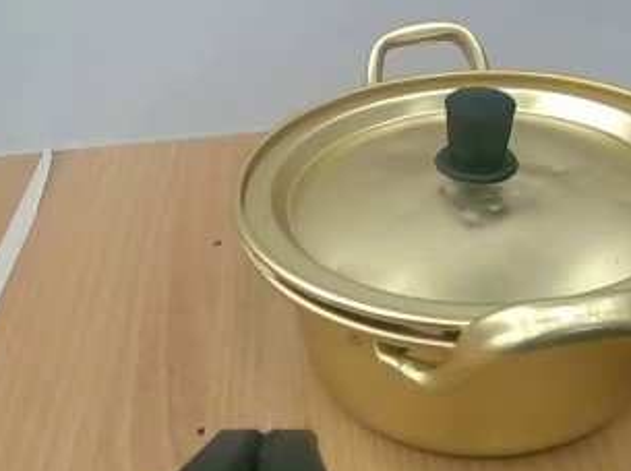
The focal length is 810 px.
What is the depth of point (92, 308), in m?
0.350
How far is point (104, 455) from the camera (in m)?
0.280
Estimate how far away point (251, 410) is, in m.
0.294
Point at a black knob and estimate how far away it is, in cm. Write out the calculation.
Pixel: (476, 155)
Edges: (477, 87), (477, 182)
Span in the image = 182 − 87 = 95 px
Real span ≈ 3.1 cm
Depth = focal length × real span / span in the image = 810 × 3.1 / 95 = 26.4 cm
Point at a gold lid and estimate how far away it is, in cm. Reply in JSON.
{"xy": [619, 197], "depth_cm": 26.0}
